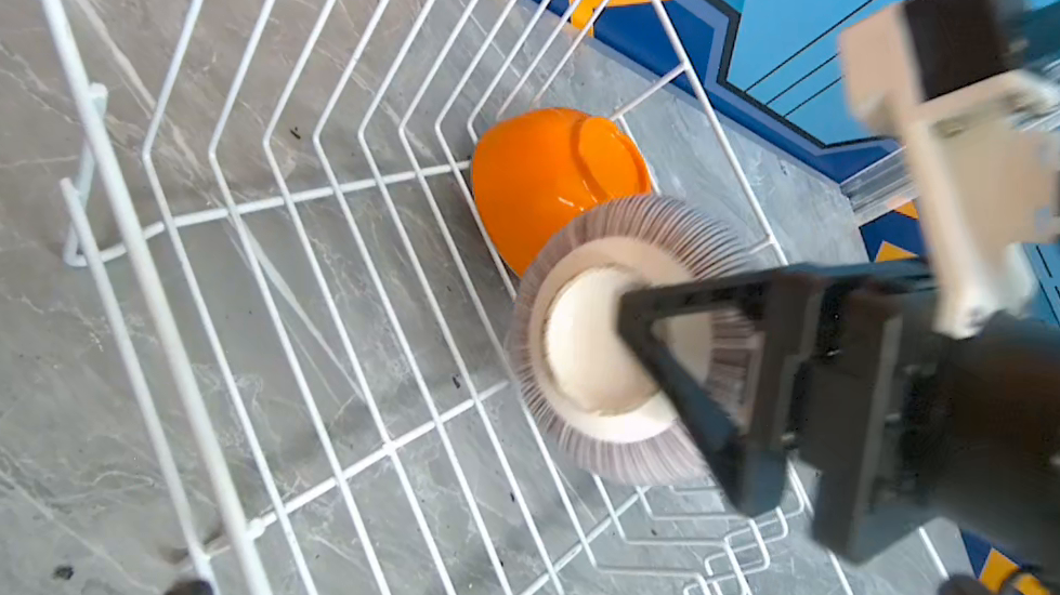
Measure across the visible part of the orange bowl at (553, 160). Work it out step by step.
Actual size ≈ 9.3 cm
Edge pixels: (480, 216), (620, 128)
Apparent size = √((620 - 480)² + (216 - 128)²) = 165 px
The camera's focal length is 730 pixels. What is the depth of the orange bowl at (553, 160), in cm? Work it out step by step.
Depth = focal length × actual size / apparent size = 730 × 9.3 / 165 = 41.1 cm
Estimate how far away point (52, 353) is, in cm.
25.8
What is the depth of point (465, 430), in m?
0.361
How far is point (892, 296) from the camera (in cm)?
18.3
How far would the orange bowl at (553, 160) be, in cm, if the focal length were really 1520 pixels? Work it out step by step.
Depth = focal length × actual size / apparent size = 1520 × 9.3 / 165 = 85.7 cm
